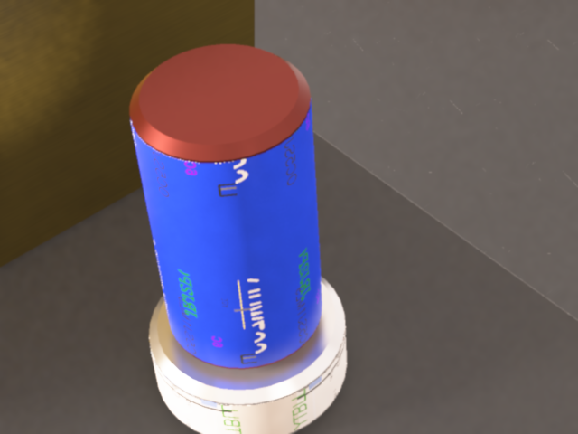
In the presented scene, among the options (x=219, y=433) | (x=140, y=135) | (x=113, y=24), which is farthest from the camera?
(x=113, y=24)

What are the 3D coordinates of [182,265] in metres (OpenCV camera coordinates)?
(-0.040, 0.018, 0.457)

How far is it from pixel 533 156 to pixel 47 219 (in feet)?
4.975

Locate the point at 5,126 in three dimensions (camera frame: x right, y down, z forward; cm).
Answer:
(-12.7, -4.1, 53.6)

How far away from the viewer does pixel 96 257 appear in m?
0.598

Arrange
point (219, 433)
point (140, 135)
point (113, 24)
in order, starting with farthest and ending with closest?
point (113, 24), point (219, 433), point (140, 135)

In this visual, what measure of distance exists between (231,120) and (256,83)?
2.2cm

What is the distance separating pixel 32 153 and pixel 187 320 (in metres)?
0.131

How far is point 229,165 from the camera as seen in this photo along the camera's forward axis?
41.4 centimetres

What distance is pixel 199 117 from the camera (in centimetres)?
42.4

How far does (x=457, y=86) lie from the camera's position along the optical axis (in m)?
2.159

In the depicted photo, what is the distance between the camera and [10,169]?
0.555m

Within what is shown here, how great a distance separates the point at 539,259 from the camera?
72.60 inches

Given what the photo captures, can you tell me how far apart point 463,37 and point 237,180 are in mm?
1904

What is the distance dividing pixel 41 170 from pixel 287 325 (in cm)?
16.0

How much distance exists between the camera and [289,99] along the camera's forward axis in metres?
0.428

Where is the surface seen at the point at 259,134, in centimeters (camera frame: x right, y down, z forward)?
(-1.0, -2.9, 41.5)

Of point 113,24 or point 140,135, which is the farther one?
point 113,24

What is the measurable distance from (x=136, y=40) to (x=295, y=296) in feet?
0.521

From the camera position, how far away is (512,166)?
1997mm

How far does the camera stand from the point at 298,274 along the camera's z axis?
469 millimetres

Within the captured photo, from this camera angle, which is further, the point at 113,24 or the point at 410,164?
the point at 410,164
